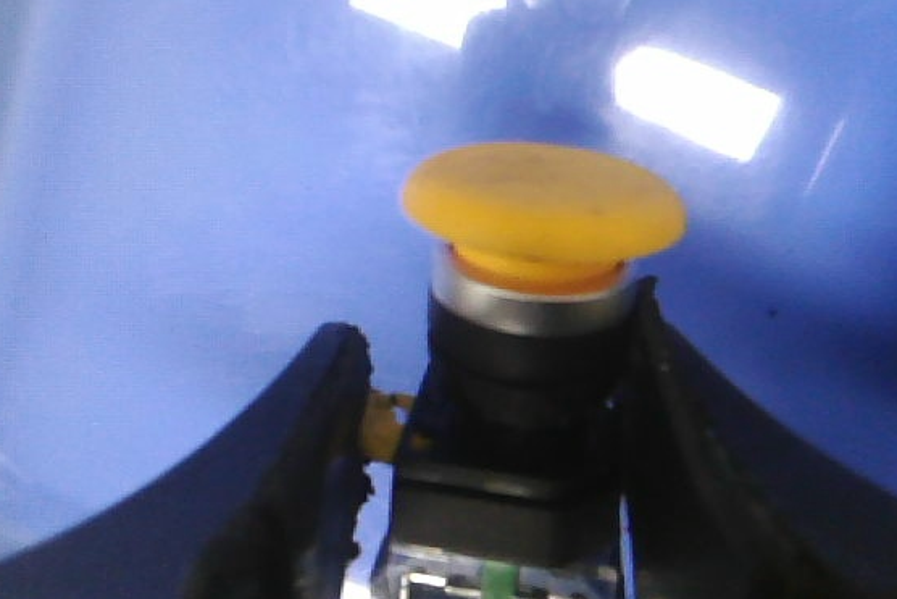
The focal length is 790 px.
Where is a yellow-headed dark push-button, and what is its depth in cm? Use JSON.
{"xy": [534, 218], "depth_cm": 10.2}
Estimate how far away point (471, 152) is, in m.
0.121
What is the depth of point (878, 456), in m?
0.167
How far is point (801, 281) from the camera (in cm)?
16.2
